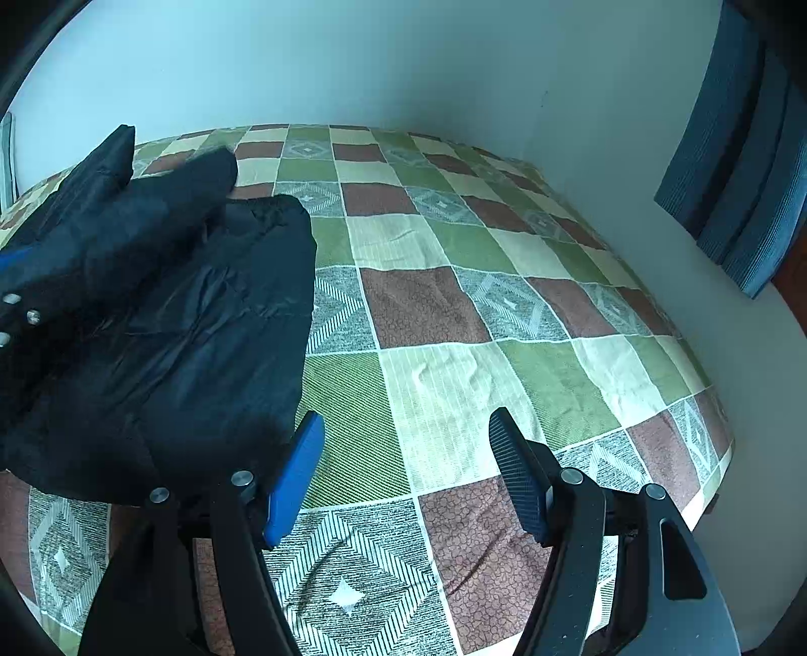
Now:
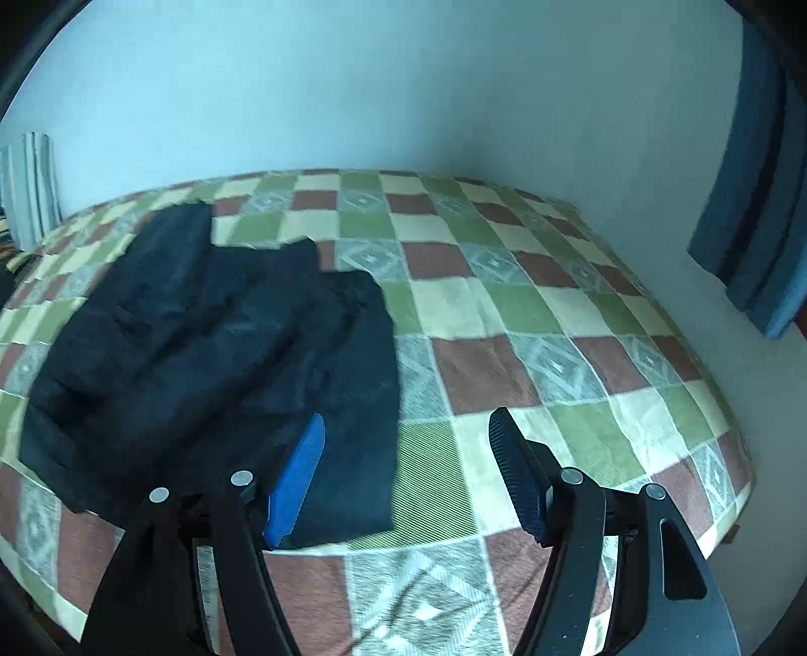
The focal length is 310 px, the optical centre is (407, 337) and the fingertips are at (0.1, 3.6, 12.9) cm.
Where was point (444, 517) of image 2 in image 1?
[366, 470]
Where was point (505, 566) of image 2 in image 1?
[449, 537]
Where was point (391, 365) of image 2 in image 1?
[306, 285]
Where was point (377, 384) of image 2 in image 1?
[281, 298]
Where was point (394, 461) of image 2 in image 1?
[299, 394]
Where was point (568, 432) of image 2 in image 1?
[524, 371]
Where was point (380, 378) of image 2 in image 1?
[285, 292]
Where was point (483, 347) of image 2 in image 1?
[422, 279]
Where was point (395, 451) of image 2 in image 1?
[301, 382]
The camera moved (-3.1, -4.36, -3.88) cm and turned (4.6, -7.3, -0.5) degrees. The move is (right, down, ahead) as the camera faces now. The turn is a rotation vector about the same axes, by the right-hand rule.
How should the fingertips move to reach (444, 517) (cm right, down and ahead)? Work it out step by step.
Same point in image 1: (366, 470)
Lens distortion: too large to triangulate
Depth ≈ 20.1 cm
Right of the camera ≈ 2.7 cm
Down from the camera ≈ 13.4 cm
Offset = (right, down, depth) - fingertips = (2.7, 13.4, 20.1) - (0.1, 3.6, 12.9) = (2.6, 9.8, 7.2) cm
Would closing now pinch that exact spot? no
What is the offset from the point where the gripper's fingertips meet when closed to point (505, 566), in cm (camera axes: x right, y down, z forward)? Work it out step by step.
Same point in image 1: (449, 537)
Lens distortion: too large to triangulate
Depth ≈ 17.3 cm
Right of the camera ≈ 7.2 cm
Down from the camera ≈ 16.8 cm
Offset = (right, down, depth) - fingertips = (7.2, 16.8, 17.3) - (0.1, 3.6, 12.9) = (7.1, 13.2, 4.4) cm
Would closing now pinch that exact spot? no
